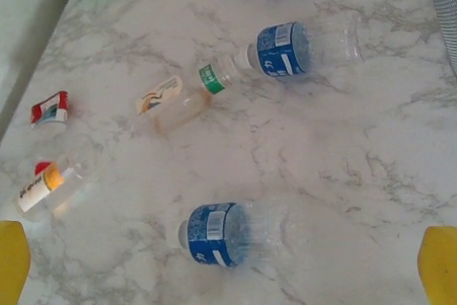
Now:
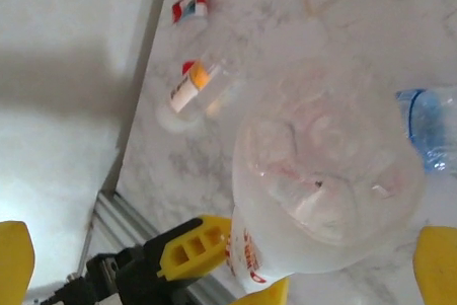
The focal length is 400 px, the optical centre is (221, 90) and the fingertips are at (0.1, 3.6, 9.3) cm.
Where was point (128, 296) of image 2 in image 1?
out of view
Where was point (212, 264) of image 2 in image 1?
out of view
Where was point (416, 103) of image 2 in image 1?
[229, 213]
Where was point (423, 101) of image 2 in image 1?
[233, 212]
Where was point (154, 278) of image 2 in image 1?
out of view
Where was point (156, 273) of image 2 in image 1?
out of view
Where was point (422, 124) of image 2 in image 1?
[231, 229]
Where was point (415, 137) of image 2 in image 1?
[226, 239]
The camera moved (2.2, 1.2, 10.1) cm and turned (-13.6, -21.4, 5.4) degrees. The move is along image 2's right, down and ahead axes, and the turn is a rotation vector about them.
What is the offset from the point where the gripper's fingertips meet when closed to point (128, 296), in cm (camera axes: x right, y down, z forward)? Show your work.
Match in image 1: out of view, so can't triangulate
Estimated depth: about 22.1 cm
Right of the camera = (x - centre x) * depth / focal length = (128 - 221) * 22.1 / 400 = -5.1 cm
Down from the camera = (y - centre y) * depth / focal length = (296 - 90) * 22.1 / 400 = 11.4 cm
From the fingertips = (right, down, depth) - fingertips = (-5.1, 11.4, 22.1) - (0.1, 3.6, 9.3) = (-5.2, 7.8, 12.8) cm
Between the fingers? no
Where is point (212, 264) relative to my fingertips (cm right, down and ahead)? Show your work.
Match in image 1: out of view, so can't triangulate
Estimated depth: about 24.3 cm
Right of the camera = (x - centre x) * depth / focal length = (212 - 221) * 24.3 / 400 = -0.5 cm
Down from the camera = (y - centre y) * depth / focal length = (264 - 90) * 24.3 / 400 = 10.6 cm
From the fingertips = (right, down, depth) - fingertips = (-0.5, 10.6, 24.3) - (0.1, 3.6, 9.3) = (-0.6, 7.0, 15.0) cm
Between the fingers? no
